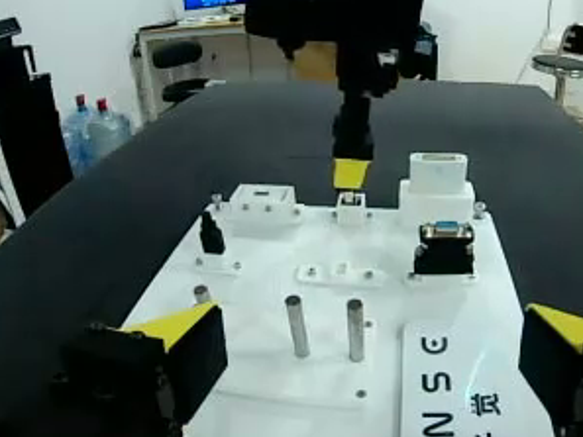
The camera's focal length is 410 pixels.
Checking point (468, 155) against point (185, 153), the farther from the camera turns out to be point (185, 153).
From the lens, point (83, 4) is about 2.01 m away.
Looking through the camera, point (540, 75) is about 2.64 m away.
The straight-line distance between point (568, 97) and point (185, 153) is 3.10 m.
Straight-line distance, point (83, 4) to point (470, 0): 2.69 m.
